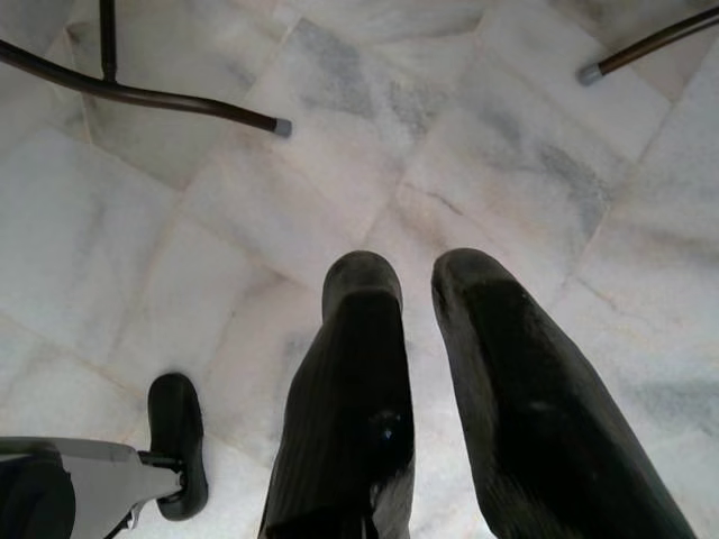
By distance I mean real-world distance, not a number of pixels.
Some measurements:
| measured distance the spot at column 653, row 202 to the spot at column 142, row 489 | 75.8 centimeters |
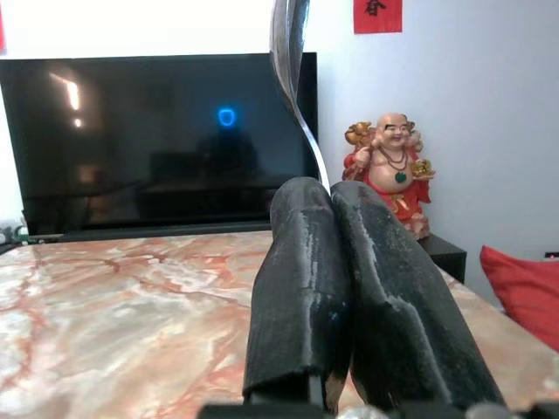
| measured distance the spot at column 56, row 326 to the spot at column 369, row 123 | 114.6 centimeters |
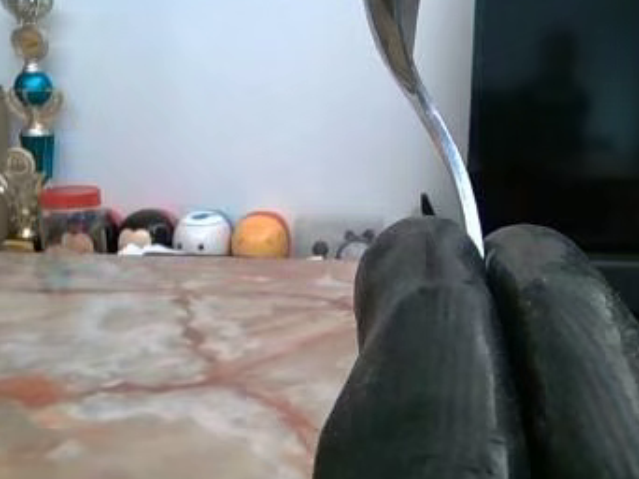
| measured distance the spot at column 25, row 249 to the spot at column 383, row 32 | 139.7 centimeters |
